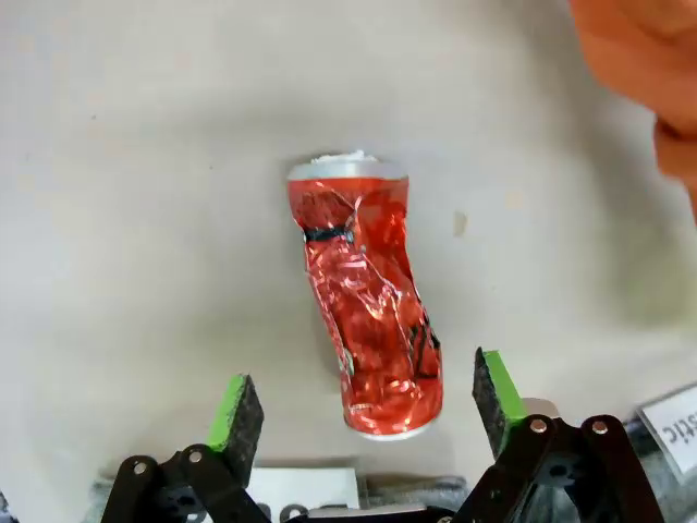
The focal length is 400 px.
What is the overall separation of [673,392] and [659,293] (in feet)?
0.39

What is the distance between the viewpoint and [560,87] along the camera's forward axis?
0.19m

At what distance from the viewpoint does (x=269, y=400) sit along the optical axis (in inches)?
8.39

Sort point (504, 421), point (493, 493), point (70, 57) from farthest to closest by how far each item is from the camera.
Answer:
1. point (70, 57)
2. point (504, 421)
3. point (493, 493)

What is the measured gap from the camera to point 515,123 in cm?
19.6

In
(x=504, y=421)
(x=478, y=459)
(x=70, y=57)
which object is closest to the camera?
(x=504, y=421)

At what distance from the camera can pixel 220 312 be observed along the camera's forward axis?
19.9 centimetres

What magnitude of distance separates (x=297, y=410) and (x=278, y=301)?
0.07 meters

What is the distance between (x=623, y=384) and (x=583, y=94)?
0.22 m

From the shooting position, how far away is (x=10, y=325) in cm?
18.4

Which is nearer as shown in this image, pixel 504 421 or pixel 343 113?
pixel 504 421

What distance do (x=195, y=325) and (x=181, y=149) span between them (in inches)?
3.61

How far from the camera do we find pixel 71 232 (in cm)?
18.0

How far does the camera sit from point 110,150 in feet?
0.57

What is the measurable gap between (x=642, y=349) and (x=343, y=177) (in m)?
0.27

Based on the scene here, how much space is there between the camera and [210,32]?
0.17 metres

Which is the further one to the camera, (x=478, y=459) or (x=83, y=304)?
(x=478, y=459)

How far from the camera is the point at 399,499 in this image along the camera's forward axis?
221 mm

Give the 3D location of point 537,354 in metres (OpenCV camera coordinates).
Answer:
(0.120, 0.056, 0.229)

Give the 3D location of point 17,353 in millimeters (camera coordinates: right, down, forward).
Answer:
(-217, 56, 189)

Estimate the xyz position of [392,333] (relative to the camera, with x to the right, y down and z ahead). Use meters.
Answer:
(0.019, 0.029, 0.168)

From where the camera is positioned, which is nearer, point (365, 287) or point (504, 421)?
point (504, 421)

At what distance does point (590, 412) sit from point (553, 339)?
86mm
